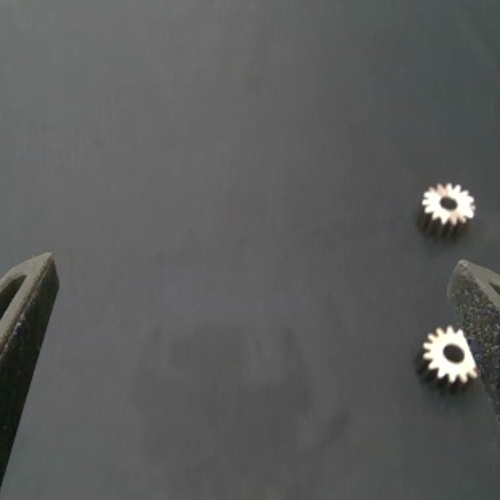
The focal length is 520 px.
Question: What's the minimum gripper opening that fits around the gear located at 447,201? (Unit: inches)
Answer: 1.7 inches

